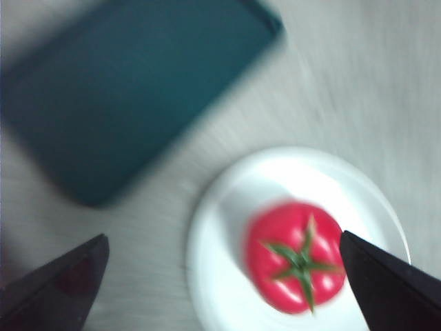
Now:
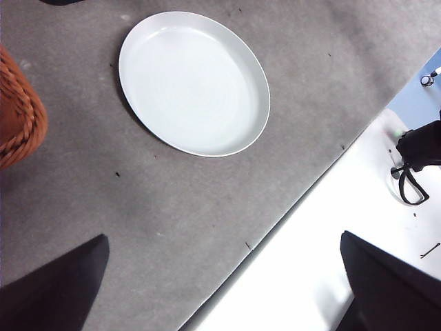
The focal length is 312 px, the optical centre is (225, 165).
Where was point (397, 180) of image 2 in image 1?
out of view
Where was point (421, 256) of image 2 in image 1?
out of view
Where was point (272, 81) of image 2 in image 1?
[401, 200]
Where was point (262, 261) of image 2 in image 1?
out of view
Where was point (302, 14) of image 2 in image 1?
[427, 65]
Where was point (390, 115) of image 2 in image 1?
out of view
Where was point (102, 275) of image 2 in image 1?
on the gripper
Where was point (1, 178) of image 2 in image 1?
out of view
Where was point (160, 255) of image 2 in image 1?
out of view
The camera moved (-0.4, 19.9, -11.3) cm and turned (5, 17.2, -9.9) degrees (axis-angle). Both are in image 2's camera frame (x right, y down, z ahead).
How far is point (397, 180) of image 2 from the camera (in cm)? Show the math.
In image 1: out of view, so can't triangulate
Estimated depth: about 49.5 cm
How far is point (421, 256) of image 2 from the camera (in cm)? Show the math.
In image 1: out of view, so can't triangulate
Estimated depth: about 46.4 cm
